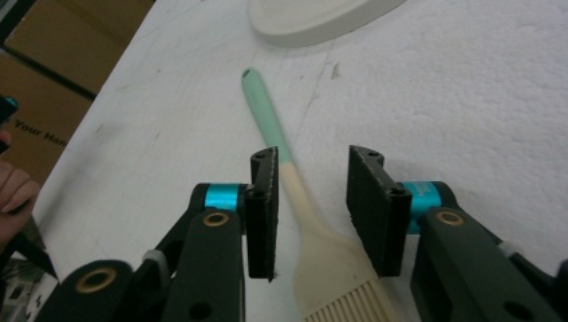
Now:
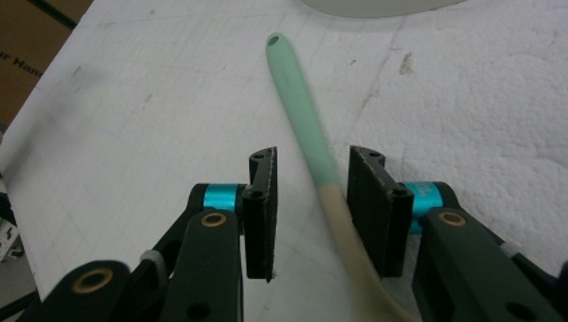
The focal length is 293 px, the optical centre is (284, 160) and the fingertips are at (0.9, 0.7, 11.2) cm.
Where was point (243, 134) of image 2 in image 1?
[228, 146]
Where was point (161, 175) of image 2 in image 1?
[168, 191]
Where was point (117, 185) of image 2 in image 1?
[134, 208]
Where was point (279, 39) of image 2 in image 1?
[250, 71]
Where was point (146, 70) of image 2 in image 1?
[155, 115]
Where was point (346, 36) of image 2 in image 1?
[296, 61]
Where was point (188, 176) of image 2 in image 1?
[189, 187]
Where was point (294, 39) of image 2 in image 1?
[261, 70]
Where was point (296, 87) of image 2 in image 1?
[263, 103]
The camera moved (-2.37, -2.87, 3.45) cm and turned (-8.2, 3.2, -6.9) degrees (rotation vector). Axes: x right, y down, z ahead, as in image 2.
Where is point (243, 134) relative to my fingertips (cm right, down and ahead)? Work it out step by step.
Match in image 1: (228, 146)
Lens distortion: small
Without the rotation = (228, 146) rotated by (8.2, -3.2, 6.9) degrees = (214, 95)
Parallax in y = 95 - 134 = -39 px
Pixels from centre = 95 - 160 = -65 px
Depth = (focal length * move down - pixels from centre * move ahead) / parallax = (293 * (-2.87) - (-65) * 3.45) / (-39) = (-840.91 - (-224.25)) / (-39) = -616.66 / (-39) = 15.8 cm
Right of the camera = (x - centre x) * depth / focal length = (243 - 284) * 15.8 / 293 = -2.2 cm
Down from the camera = (y - centre y) * depth / focal length = (134 - 160) * 15.8 / 293 = -1.4 cm
Offset = (right, down, depth) - fingertips = (-2.2, -1.4, 15.8) - (0.9, 0.7, 11.2) = (-3.1, -2.1, 4.6) cm
Would closing now pinch that exact spot? no
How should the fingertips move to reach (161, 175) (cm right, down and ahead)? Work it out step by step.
Match in image 1: (168, 191)
Lens distortion: small
Without the rotation = (168, 191) rotated by (8.2, -3.2, 6.9) degrees = (148, 134)
Parallax in y = 134 - 175 = -41 px
Pixels from centre = 134 - 160 = -26 px
Depth = (focal length * move down - pixels from centre * move ahead) / parallax = (293 * (-2.87) - (-26) * 3.45) / (-41) = (-840.91 - (-89.7)) / (-41) = -751.21 / (-41) = 18.3 cm
Right of the camera = (x - centre x) * depth / focal length = (161 - 284) * 18.3 / 293 = -7.7 cm
Down from the camera = (y - centre y) * depth / focal length = (175 - 160) * 18.3 / 293 = 0.9 cm
Offset = (right, down, depth) - fingertips = (-7.7, 0.9, 18.3) - (0.9, 0.7, 11.2) = (-8.6, 0.2, 7.1) cm
Would closing now pinch that exact spot? no
